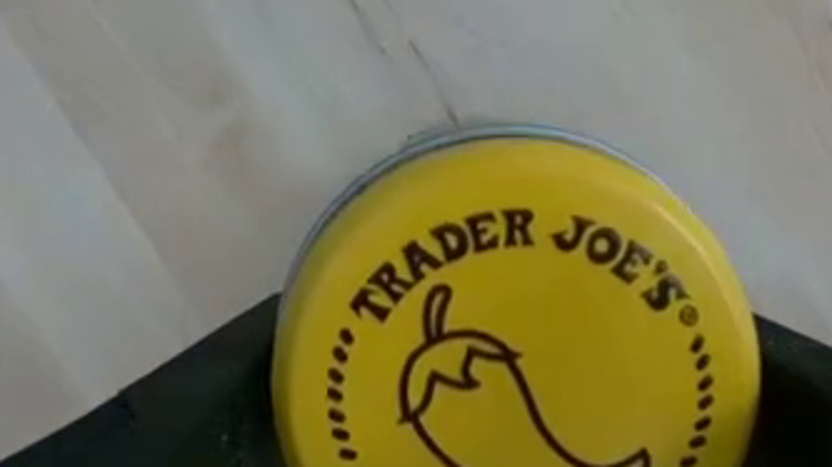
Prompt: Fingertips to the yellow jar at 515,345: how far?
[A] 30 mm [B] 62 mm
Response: A

